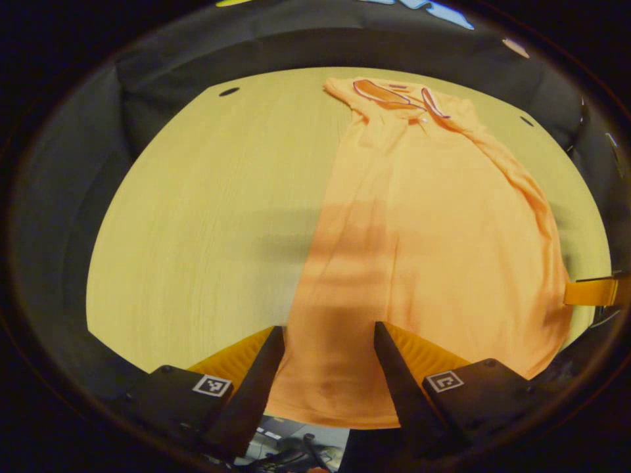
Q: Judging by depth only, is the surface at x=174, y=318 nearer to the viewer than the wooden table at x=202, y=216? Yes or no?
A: Yes.
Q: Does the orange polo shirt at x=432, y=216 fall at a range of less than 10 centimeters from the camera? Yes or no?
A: No.
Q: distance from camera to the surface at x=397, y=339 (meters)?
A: The surface at x=397, y=339 sits about 0.111 meters away.
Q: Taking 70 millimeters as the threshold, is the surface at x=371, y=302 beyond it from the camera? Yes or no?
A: Yes.
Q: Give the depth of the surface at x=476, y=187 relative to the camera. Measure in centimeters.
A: Roughly 18.6 centimeters.
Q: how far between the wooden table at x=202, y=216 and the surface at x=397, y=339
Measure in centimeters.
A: About 23.4 centimeters apart.
